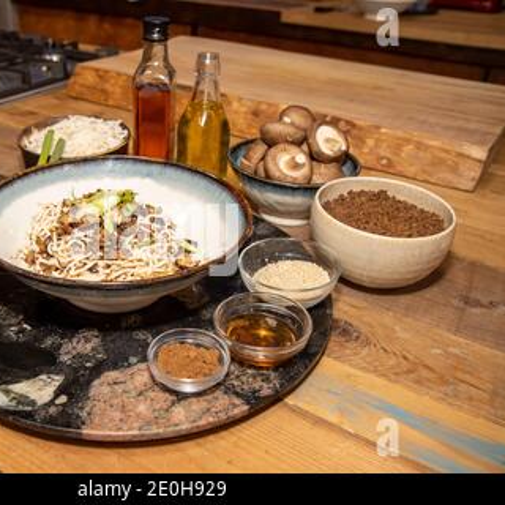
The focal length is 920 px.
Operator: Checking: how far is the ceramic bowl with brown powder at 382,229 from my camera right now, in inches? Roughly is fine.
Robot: 33
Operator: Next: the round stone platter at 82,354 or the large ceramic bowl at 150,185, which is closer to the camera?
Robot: round stone platter
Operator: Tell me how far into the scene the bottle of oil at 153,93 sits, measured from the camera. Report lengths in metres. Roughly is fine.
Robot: 1.02
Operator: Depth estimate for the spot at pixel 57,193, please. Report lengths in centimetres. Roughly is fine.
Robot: 85
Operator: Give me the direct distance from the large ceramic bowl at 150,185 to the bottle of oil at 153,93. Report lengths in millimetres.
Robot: 196
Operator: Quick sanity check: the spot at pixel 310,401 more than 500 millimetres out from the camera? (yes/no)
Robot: yes
